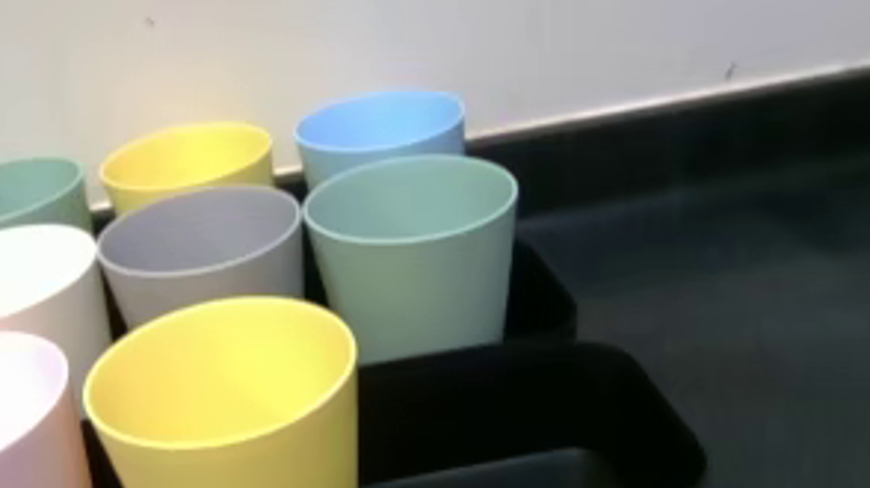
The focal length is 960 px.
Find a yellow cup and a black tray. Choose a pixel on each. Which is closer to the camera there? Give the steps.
Yellow cup: pixel (220, 388), depth ≈ 29.1 cm
Black tray: pixel (531, 448), depth ≈ 33.3 cm
Depths: 29.1 < 33.3
Closer to the camera: yellow cup
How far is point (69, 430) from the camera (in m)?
0.272
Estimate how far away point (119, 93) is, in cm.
44.7
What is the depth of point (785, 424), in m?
0.340
